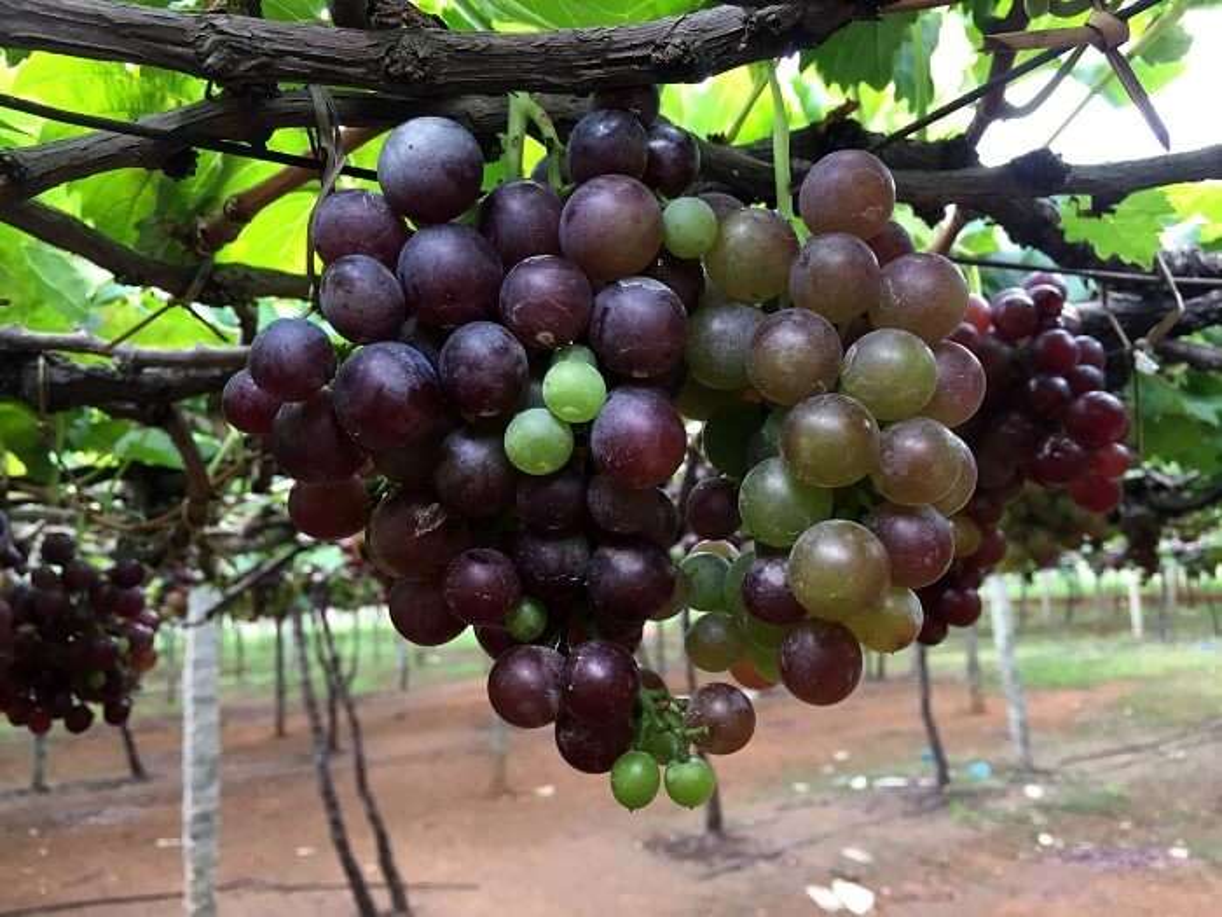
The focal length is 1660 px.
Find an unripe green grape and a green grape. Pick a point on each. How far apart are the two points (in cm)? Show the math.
Unripe green grape: at (779, 503), depth ≈ 37.7 cm
Green grape: at (838, 570), depth ≈ 35.6 cm
Gap across the image ≈ 1.7 cm
Depth gap = 37.7 − 35.6 = 2.1 cm
Straight-line distance = √(gap across the image² + depth gap²) = √(1.7² + 2.1²) = 2.7 cm
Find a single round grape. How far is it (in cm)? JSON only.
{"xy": [390, 397], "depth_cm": 35.8}
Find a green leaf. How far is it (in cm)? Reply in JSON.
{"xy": [1123, 226], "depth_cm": 68.0}
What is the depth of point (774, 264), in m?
0.39
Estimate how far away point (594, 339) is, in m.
0.38
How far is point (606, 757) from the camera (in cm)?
37.7
